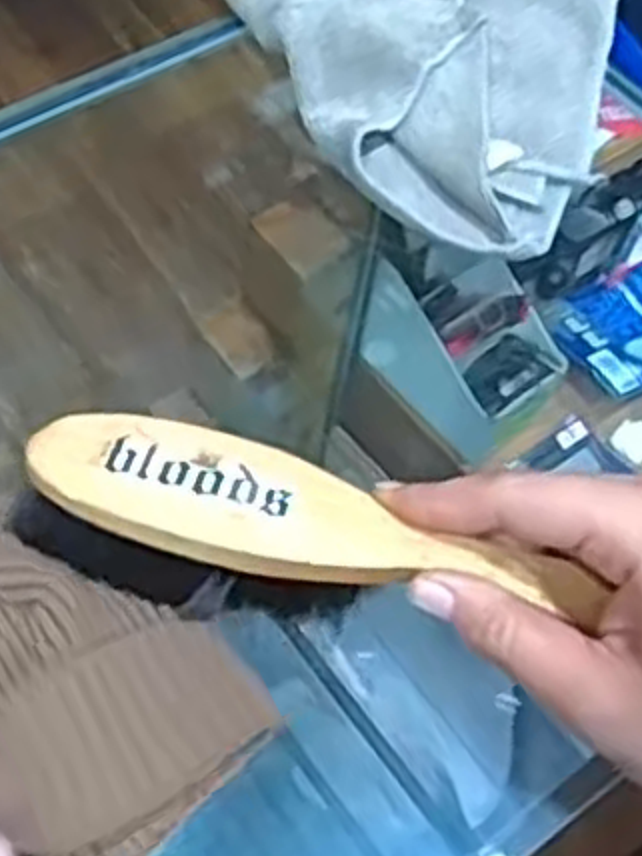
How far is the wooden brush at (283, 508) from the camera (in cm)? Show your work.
Opposite edges: (28, 443), (604, 615)
Physical span across the view ≈ 21.1 cm
Span in the image = √((604 - 28)² + (615 - 443)²) = 601 px
Focal length ≈ 1180 px
Depth = focal length × physical span / span in the image = 1180 × 21.1 / 601 = 41.4 cm
